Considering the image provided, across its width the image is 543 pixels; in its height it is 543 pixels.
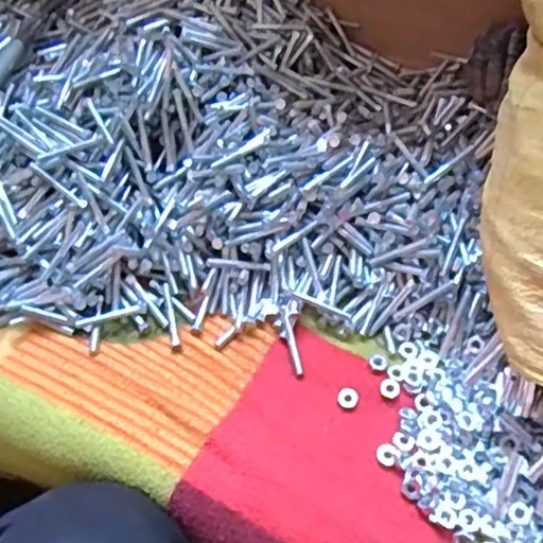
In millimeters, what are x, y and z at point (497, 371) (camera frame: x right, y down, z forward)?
(166, 73, 467)

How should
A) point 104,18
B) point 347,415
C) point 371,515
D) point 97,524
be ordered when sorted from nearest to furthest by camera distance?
point 97,524, point 371,515, point 347,415, point 104,18

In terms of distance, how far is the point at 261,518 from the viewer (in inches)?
16.68

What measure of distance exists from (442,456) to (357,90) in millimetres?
351

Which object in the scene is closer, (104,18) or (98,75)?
(98,75)

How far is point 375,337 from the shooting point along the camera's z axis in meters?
0.516

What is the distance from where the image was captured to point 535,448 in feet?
1.447

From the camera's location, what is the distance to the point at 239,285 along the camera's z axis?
54.0 centimetres

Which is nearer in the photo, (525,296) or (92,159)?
(525,296)

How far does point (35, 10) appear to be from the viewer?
0.673 m

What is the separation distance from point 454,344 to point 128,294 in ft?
0.892

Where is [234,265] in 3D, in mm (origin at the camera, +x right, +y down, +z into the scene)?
(-31, -5, 536)

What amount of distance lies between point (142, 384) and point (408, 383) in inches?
8.01

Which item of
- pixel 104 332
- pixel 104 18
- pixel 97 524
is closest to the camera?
pixel 97 524

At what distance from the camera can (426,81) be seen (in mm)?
619

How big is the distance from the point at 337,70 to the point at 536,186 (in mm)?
271

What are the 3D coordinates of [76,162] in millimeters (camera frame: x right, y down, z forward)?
(-171, -96, 552)

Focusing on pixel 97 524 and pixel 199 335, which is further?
pixel 199 335

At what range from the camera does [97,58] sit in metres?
0.592

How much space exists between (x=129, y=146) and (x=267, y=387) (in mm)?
242

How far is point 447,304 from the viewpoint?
0.506 meters

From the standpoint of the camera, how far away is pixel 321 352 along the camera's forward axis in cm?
51.0

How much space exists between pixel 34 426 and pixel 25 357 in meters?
0.060
